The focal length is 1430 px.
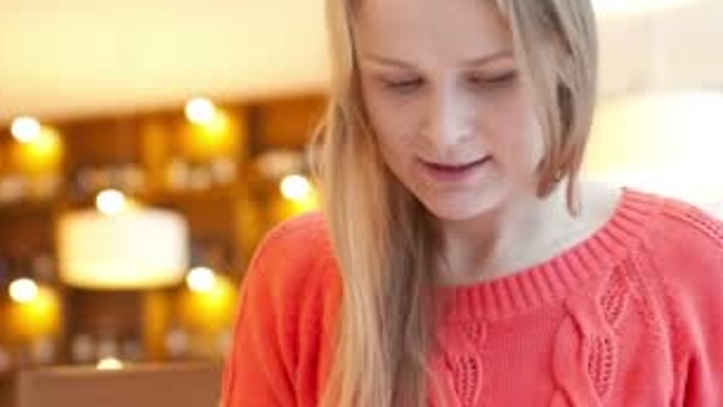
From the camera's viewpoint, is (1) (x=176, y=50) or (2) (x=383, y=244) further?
(1) (x=176, y=50)

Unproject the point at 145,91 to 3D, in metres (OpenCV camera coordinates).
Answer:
(-1.08, -0.56, 7.20)

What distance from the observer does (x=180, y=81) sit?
276 inches

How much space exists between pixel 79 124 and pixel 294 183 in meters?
1.32

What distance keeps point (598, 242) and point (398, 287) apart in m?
0.19

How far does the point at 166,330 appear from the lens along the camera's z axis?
7.62m

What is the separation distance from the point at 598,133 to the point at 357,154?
10.9 feet

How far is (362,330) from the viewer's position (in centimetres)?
121

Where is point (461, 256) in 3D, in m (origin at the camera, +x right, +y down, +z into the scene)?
(0.09, 0.05, 1.33)

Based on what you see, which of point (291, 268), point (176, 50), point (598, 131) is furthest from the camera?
point (176, 50)

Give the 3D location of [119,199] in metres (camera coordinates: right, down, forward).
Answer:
(-1.31, -0.02, 7.73)

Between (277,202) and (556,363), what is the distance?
634 cm

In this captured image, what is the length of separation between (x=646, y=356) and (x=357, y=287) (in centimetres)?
25

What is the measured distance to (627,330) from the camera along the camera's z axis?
1.24m

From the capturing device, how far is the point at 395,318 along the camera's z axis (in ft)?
4.08

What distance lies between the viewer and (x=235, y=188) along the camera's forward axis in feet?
24.5

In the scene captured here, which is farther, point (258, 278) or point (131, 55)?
point (131, 55)

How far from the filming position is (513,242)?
1.31 meters

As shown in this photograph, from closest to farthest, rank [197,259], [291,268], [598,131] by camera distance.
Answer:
[291,268] < [598,131] < [197,259]

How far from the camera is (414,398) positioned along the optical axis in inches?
47.9

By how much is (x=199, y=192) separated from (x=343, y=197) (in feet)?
20.8

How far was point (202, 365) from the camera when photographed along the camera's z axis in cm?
215

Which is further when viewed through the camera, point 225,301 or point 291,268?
point 225,301
